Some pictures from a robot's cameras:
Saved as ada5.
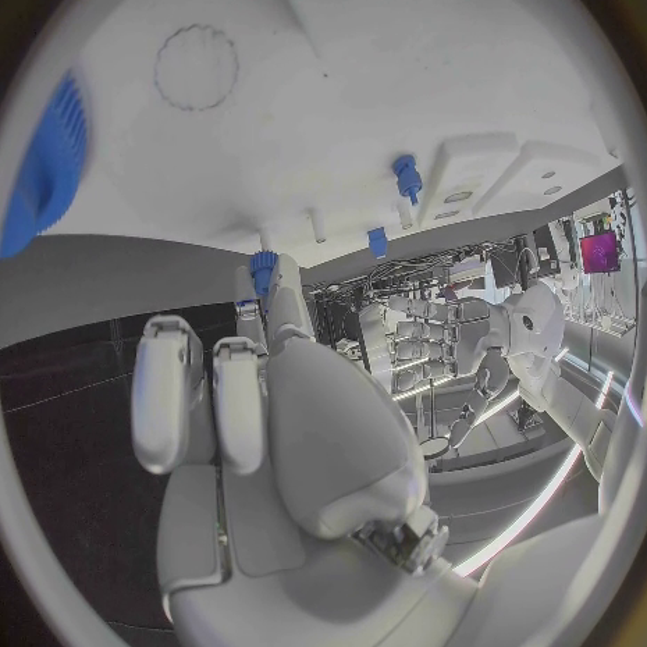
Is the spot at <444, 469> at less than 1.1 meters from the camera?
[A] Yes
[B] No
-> B
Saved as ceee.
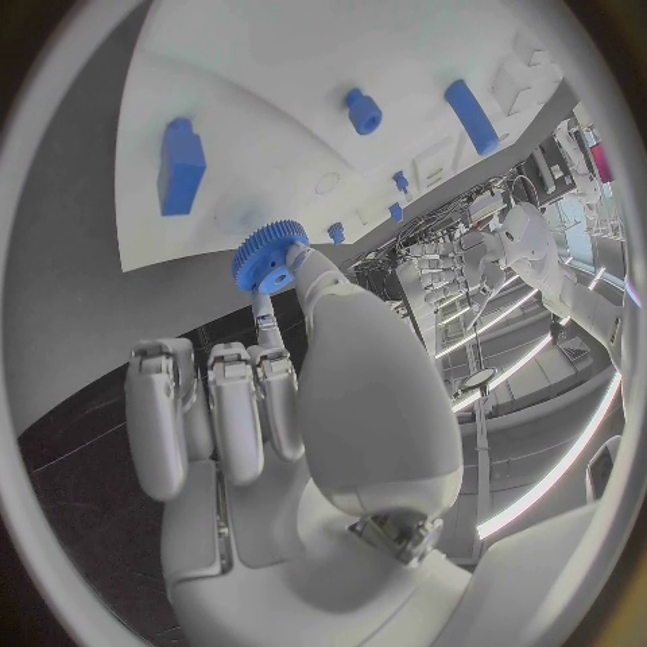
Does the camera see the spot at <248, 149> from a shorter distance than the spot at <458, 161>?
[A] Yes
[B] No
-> A
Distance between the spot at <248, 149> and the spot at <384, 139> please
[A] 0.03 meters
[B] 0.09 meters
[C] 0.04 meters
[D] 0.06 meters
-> B
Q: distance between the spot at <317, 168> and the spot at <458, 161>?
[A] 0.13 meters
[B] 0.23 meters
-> B
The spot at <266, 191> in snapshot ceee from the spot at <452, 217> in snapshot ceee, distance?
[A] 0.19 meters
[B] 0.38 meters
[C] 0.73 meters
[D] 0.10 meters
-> C
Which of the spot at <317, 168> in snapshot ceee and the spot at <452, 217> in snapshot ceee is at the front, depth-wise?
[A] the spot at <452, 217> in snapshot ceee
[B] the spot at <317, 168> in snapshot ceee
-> B
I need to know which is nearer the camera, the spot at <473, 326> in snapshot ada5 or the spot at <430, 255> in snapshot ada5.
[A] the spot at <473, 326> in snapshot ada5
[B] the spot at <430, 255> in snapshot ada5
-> A
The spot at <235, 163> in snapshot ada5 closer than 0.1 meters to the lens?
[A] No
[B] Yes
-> B
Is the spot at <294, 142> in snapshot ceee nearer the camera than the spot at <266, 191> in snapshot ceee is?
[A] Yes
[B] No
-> A
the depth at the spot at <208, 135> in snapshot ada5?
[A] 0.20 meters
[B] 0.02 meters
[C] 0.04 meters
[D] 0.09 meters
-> C
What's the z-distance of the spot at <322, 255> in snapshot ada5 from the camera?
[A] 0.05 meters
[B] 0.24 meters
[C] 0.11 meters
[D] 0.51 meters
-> B
